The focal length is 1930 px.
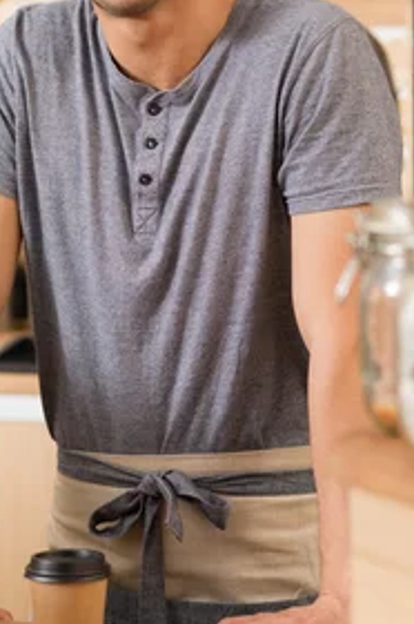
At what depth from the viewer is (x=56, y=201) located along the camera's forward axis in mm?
2369

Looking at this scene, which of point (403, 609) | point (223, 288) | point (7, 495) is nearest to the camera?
point (403, 609)

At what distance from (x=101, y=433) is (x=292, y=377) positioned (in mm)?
247

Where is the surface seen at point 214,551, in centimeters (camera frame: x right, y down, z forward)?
(1, 29, 234)

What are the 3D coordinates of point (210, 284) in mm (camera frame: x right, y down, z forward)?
(4, -33, 2311)

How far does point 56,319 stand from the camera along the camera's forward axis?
2.41 meters

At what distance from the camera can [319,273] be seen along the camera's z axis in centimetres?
220

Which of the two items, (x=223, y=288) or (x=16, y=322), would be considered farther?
(x=16, y=322)

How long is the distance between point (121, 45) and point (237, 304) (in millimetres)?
347

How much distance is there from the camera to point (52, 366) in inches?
95.9

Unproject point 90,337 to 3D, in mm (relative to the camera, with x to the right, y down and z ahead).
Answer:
(-144, 32, 2382)

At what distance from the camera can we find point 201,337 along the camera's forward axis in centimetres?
232

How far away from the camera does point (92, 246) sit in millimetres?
2357

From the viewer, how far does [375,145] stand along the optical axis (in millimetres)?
2207

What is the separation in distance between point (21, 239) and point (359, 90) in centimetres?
50

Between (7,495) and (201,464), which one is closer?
(201,464)

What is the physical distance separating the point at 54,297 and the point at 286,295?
0.29 meters

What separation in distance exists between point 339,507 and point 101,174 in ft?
1.86

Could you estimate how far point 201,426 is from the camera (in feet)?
7.69

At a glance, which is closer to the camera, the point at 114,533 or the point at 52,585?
the point at 52,585

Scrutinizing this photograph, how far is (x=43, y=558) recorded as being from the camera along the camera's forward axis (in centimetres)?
188

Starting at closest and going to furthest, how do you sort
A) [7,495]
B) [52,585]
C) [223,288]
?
1. [52,585]
2. [223,288]
3. [7,495]

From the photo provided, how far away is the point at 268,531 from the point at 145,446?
183 millimetres
